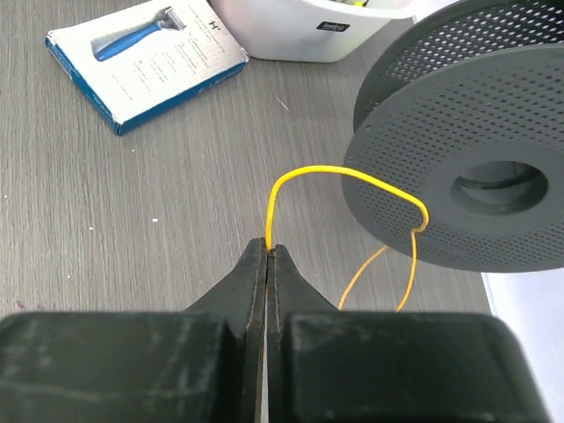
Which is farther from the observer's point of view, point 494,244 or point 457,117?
point 494,244

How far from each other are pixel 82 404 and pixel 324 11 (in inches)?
17.56

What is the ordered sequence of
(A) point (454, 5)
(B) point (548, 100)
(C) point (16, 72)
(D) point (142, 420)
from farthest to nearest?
(C) point (16, 72) → (A) point (454, 5) → (B) point (548, 100) → (D) point (142, 420)

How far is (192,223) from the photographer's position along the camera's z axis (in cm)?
41.6

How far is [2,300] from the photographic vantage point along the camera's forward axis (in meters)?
0.319

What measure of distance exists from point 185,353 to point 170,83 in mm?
421

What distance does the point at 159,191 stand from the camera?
0.408m

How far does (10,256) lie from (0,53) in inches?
8.10

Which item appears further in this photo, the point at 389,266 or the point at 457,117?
the point at 389,266

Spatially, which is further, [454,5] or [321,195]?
[321,195]

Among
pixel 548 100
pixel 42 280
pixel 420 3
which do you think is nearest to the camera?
pixel 548 100

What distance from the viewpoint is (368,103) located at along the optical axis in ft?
0.903

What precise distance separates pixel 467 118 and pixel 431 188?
0.059m

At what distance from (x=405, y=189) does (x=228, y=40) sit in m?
0.319

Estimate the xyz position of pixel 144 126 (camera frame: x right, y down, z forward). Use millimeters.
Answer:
(-155, -95, 417)

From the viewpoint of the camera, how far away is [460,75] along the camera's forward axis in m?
0.185

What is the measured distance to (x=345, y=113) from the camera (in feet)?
1.869

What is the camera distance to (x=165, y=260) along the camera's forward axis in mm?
393

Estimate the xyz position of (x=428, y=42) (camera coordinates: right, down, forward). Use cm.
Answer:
(9.1, -10.5, 23.3)

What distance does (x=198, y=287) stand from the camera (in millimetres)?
402

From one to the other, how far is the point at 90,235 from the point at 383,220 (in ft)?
0.906

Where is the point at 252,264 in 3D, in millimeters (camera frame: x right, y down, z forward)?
(-9, 16, 117)

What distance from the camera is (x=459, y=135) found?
0.212 metres
